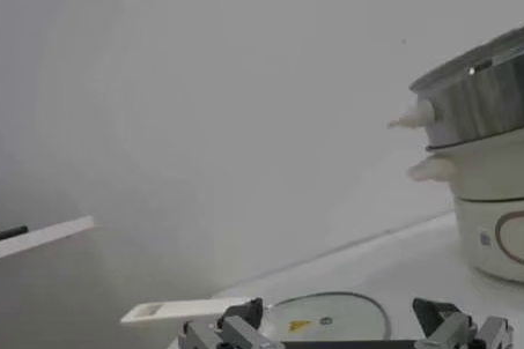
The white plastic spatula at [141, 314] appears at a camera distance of 16.1 inches.
